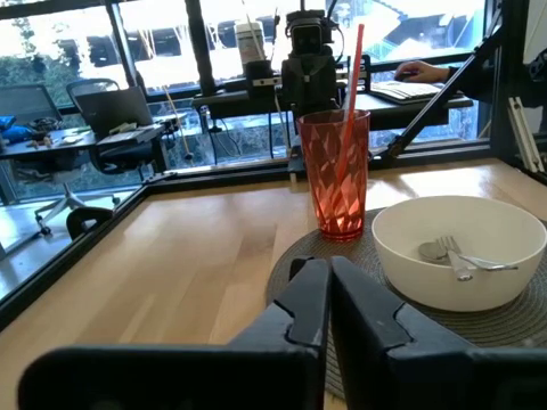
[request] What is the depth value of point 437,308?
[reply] 0.320 m, roughly.
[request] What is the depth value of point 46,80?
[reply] 3.154 m, roughly.
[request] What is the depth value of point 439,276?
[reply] 0.289 m, roughly.
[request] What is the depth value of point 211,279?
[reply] 0.440 m, roughly.
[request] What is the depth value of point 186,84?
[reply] 3.154 m, roughly.
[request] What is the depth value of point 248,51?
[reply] 1.285 m, roughly.
